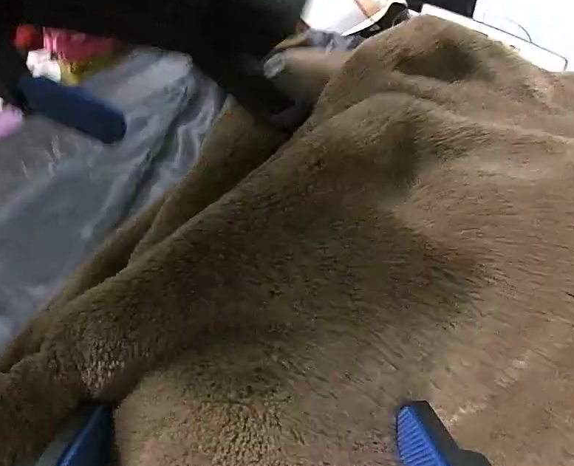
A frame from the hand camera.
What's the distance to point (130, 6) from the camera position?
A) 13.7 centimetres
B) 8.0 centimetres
B
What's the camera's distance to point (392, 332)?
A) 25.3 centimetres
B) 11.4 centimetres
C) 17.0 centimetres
B
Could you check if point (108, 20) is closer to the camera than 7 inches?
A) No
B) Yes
B
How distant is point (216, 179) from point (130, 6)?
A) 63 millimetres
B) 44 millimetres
A
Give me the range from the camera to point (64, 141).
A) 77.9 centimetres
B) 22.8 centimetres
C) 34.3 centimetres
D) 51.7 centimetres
C
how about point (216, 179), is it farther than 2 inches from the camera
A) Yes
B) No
A
